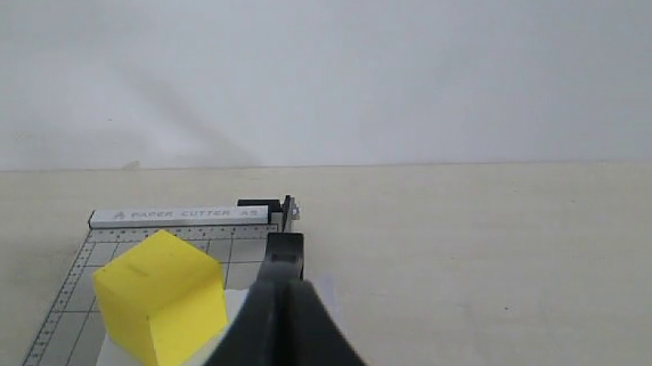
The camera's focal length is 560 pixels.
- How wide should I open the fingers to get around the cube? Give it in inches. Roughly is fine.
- It's about 4in across.
